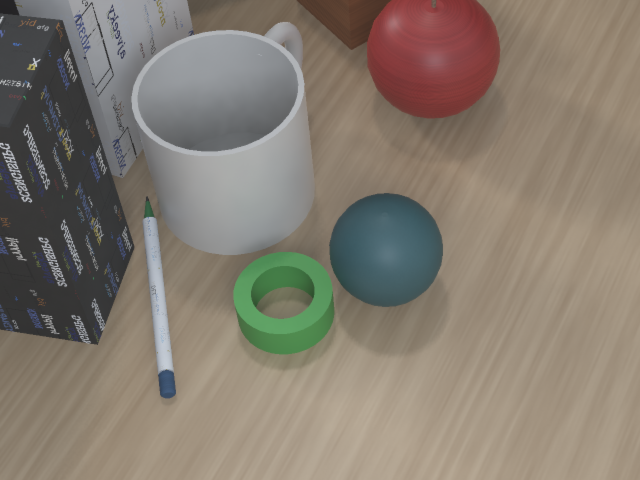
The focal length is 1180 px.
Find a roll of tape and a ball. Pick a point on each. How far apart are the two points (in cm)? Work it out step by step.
Roll of tape: pixel (277, 277), depth: about 60.6 cm
Ball: pixel (386, 249), depth: about 56.1 cm
Offset in the image plane: about 5.5 cm
Depth offset = 60.6 - 56.1 = 4.5 cm
Distance = sqrt(offset in the image plane^2 + depth offset^2) = sqrt(5.5^2 + 4.5^2) = 7.1 cm
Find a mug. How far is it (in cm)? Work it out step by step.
Position in the image: (226, 113)
Opposite edges: (211, 31), (240, 253)
Size in pixels = sqrt((240 - 211)^2 + (253 - 31)^2) = 224 px
True size: about 11.7 cm
Depth = focal length * true size / size in pixels = 1180 * 11.7 / 224 = 61.6 cm
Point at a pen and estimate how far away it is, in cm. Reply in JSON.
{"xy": [158, 304], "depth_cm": 60.3}
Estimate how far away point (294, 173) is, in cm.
60.4
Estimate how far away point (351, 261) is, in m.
0.567
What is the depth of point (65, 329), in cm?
59.3
